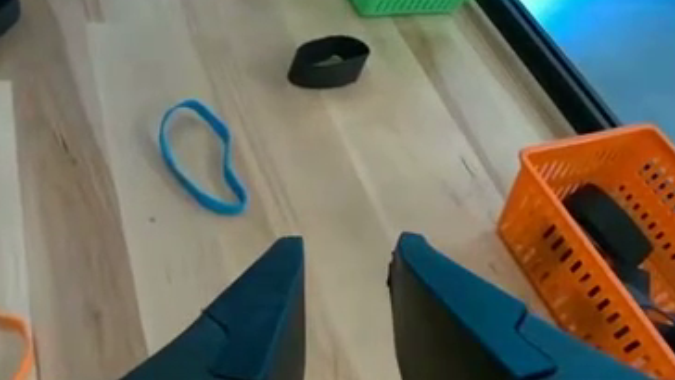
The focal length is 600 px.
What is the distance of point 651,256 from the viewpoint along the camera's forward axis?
1.226ft

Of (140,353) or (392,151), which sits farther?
(392,151)

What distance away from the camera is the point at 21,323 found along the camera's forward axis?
9.48 inches

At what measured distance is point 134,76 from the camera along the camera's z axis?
0.34 meters

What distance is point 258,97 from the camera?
363 mm

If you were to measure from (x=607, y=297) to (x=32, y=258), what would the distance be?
262 mm

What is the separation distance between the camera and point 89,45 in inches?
13.64

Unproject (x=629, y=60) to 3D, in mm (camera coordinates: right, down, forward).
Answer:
(1043, -468, 2200)

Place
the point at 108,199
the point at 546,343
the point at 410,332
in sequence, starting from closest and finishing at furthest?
the point at 546,343, the point at 410,332, the point at 108,199

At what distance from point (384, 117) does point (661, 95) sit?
6.718 ft

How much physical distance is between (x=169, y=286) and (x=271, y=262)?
198 mm

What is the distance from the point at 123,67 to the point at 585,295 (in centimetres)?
27.8

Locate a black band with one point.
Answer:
[331,60]

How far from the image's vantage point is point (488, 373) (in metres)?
0.07

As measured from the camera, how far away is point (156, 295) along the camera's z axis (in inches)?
10.60

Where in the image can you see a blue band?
[203, 156]

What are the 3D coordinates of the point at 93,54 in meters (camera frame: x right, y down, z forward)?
(-0.144, -0.080, 0.342)

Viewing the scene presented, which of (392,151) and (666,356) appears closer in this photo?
(666,356)

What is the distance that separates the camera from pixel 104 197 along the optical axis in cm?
29.0
